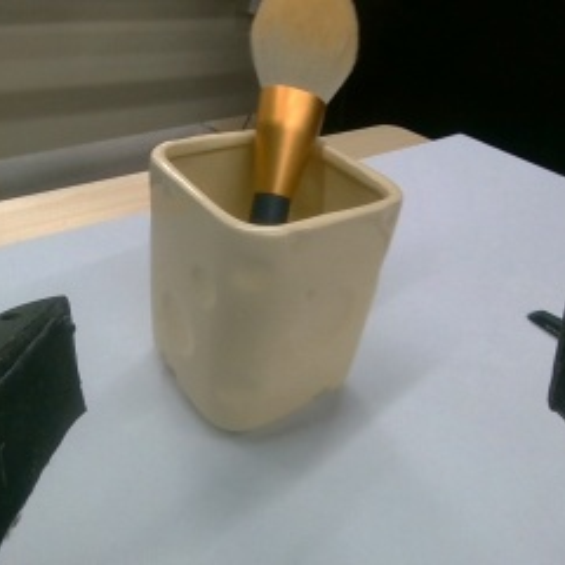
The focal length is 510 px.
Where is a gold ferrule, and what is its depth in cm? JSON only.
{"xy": [290, 107], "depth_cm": 21.6}
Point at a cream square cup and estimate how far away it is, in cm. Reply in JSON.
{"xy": [262, 288], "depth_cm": 17.4}
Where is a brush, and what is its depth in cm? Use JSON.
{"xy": [304, 29], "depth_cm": 20.7}
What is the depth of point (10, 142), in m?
1.324
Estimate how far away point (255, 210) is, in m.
0.221
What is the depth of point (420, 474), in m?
0.224
